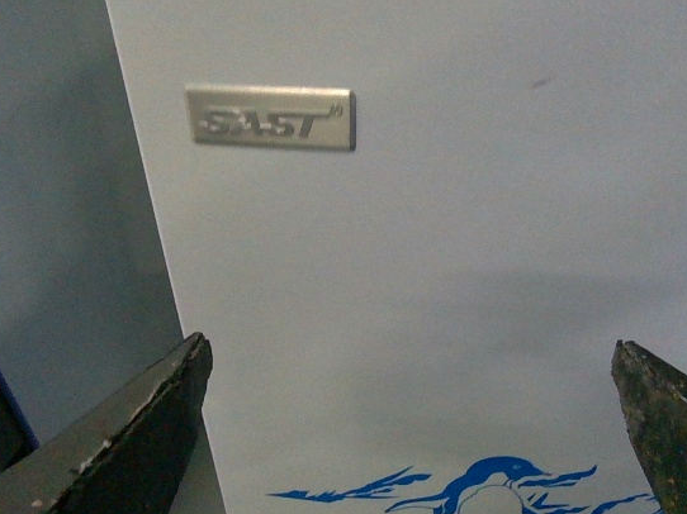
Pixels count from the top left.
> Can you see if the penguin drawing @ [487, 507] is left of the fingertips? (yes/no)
No.
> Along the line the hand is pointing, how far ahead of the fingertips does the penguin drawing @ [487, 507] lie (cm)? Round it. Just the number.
11
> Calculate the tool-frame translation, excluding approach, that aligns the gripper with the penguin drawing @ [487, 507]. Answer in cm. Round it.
7 right, then 23 down
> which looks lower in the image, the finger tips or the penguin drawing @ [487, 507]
The penguin drawing @ [487, 507].
